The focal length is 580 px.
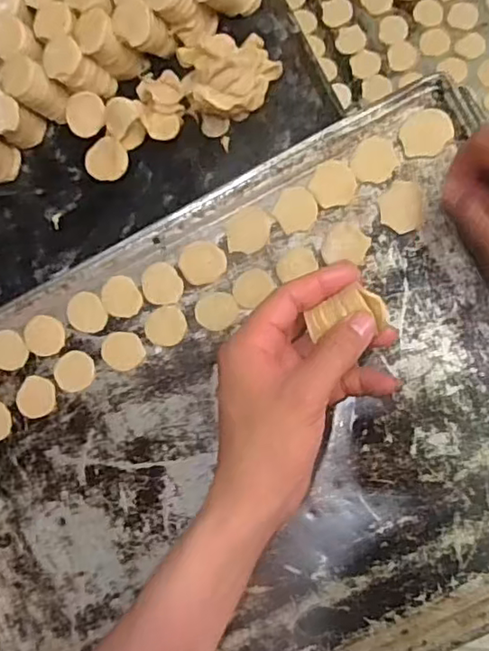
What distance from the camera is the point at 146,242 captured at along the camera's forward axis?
0.431m

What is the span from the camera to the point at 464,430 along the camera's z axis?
1.214ft

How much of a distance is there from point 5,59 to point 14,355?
8.70 inches

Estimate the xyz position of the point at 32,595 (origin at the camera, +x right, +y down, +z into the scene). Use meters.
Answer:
(-0.149, 0.193, 0.400)

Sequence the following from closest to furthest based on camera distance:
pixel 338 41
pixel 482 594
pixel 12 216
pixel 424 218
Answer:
1. pixel 482 594
2. pixel 424 218
3. pixel 12 216
4. pixel 338 41

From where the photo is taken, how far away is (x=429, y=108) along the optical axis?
1.338ft

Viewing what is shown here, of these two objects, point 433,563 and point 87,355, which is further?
point 87,355

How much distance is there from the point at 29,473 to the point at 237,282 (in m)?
0.203

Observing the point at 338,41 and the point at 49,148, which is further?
the point at 338,41

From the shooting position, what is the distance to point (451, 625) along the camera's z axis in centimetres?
33.8

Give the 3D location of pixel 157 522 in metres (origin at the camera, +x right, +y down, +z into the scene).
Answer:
(-0.060, 0.139, 0.396)

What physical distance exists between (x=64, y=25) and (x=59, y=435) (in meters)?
0.298

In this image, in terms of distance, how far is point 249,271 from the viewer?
0.418 metres

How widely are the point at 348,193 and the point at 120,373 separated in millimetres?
203

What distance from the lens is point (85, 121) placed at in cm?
49.0

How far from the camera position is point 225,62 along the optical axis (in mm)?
443

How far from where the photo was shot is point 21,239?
490 millimetres

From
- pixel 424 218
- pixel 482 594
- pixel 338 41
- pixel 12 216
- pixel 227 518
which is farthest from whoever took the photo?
pixel 338 41

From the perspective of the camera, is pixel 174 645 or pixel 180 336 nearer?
pixel 174 645

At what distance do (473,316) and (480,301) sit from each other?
0.037 feet

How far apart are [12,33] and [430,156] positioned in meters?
0.320

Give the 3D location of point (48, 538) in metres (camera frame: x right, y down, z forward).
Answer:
(-0.138, 0.154, 0.407)

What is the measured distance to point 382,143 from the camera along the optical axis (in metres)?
0.413
